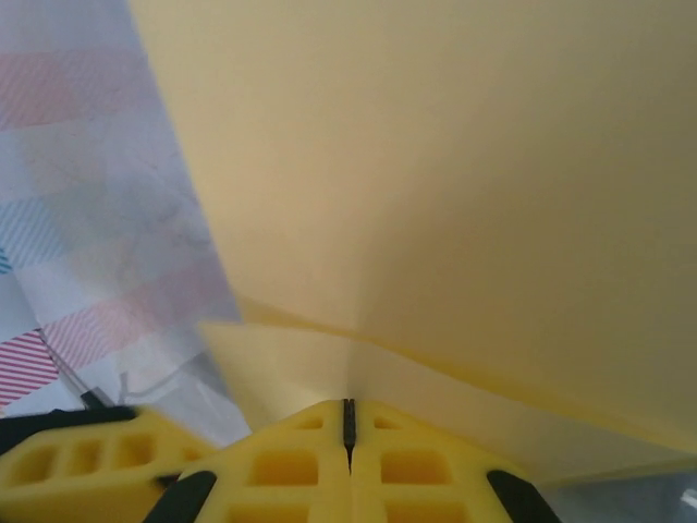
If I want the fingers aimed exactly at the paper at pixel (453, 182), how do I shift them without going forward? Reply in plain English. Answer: 15 millimeters right and 55 millimeters up, then it's aligned.
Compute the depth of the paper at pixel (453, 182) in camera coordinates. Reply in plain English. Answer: It's about 65 millimeters away.
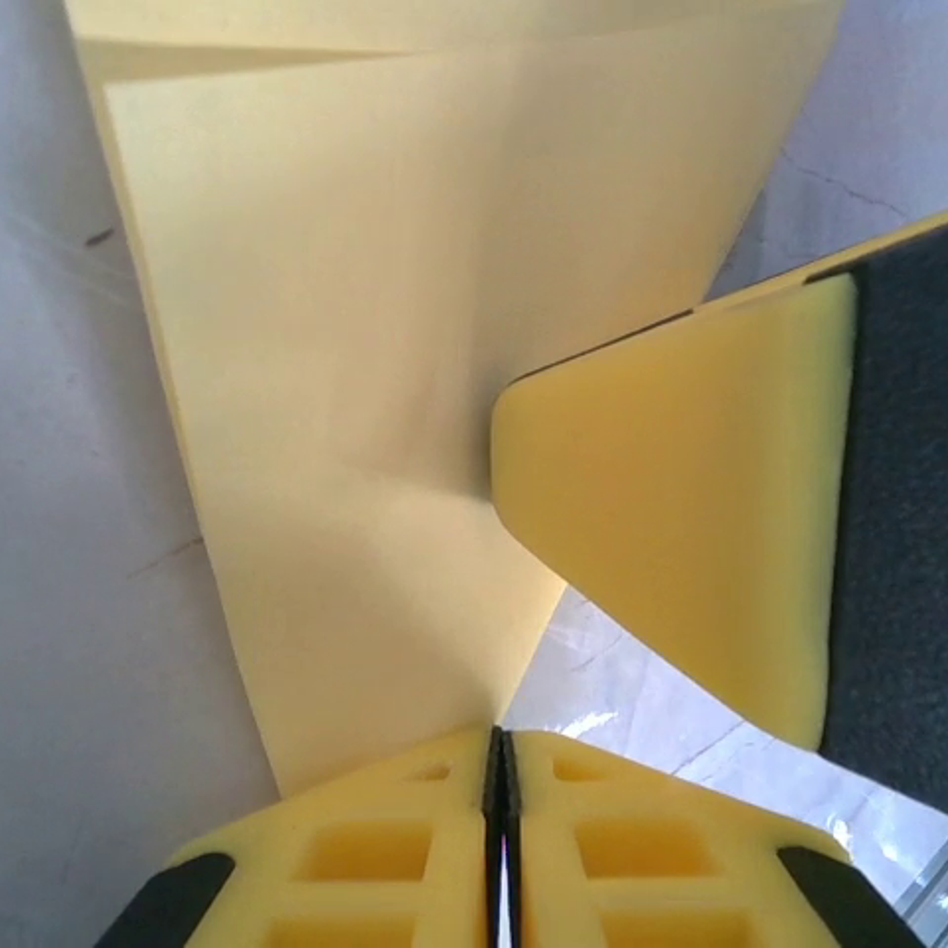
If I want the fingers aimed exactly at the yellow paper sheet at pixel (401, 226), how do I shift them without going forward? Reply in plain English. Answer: 9 millimeters left and 62 millimeters up, then it's aligned.
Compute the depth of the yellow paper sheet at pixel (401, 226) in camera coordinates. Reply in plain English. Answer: It's about 71 millimeters away.
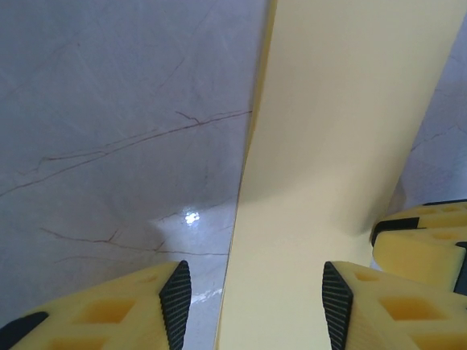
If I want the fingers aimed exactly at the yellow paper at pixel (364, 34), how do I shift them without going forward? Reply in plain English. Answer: 40 millimeters right and 63 millimeters up, then it's aligned.
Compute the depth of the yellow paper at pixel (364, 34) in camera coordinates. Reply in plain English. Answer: It's about 115 millimeters away.
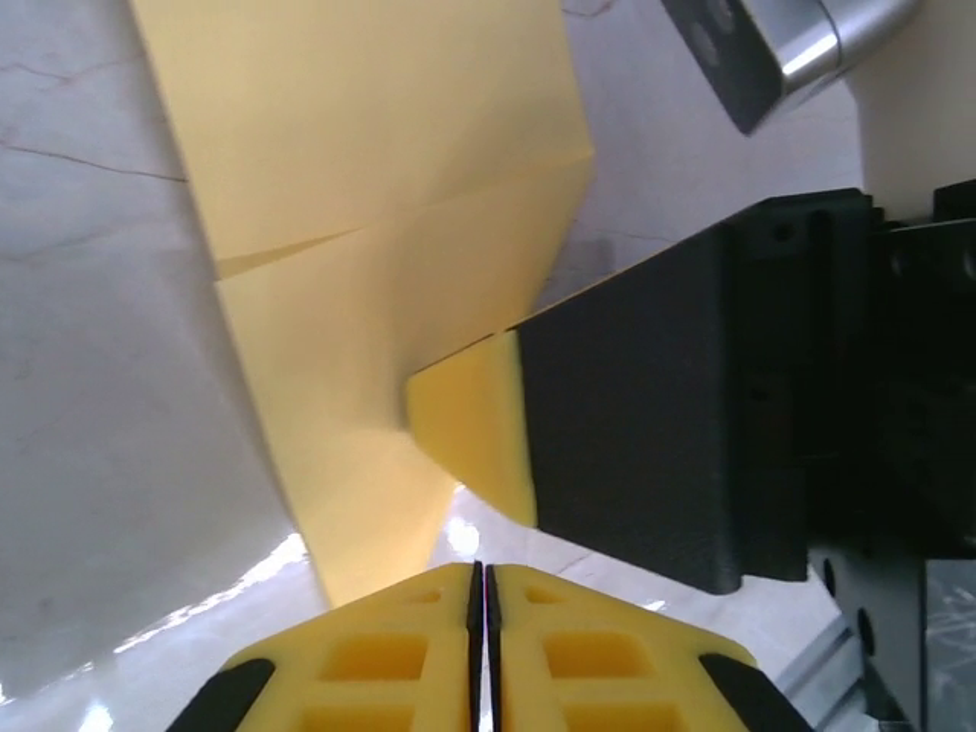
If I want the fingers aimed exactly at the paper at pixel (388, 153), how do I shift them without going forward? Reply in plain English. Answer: 20 millimeters left and 58 millimeters up, then it's aligned.
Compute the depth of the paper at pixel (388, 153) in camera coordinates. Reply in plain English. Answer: It's about 126 millimeters away.
